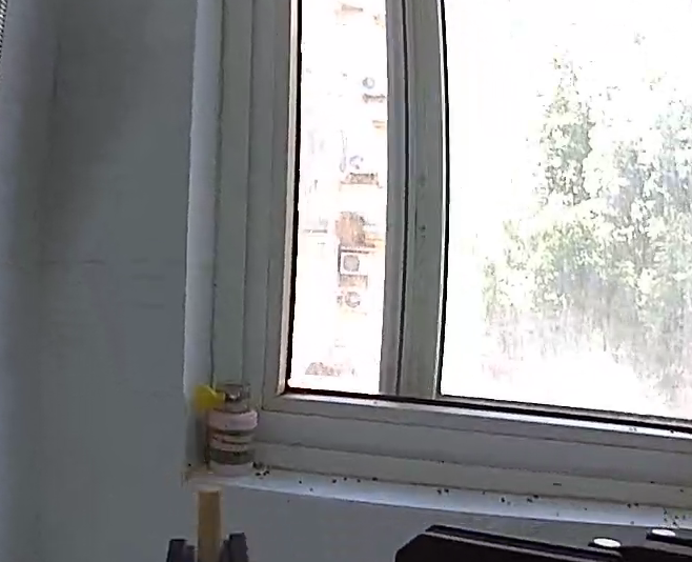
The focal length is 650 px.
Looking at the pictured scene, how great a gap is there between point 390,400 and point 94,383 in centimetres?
27.5

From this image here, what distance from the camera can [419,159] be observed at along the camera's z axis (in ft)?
2.055

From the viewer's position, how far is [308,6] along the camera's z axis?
0.637 m

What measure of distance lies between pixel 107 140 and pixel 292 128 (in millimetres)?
173

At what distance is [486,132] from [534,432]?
0.292 m

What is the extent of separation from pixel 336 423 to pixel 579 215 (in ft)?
1.040

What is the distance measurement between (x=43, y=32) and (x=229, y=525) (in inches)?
19.24

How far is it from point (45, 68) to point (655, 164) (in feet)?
1.950

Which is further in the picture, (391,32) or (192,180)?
(391,32)

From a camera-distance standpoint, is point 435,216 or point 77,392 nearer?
point 77,392

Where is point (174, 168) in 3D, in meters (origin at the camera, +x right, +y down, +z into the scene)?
(-0.143, -0.099, 0.538)

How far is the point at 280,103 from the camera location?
1.988ft

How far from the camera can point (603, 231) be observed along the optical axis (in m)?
0.612

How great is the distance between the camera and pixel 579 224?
2.023 ft

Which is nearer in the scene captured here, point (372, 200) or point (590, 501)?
point (590, 501)

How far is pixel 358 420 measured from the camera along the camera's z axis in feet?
1.909

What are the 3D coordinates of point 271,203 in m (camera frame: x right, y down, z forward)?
(-0.067, -0.073, 0.602)

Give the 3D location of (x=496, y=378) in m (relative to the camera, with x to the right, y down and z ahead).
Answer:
(0.151, 0.091, 0.626)

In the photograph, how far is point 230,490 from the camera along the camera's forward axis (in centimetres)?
52.3

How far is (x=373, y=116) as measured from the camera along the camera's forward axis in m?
0.629

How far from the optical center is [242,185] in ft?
1.963
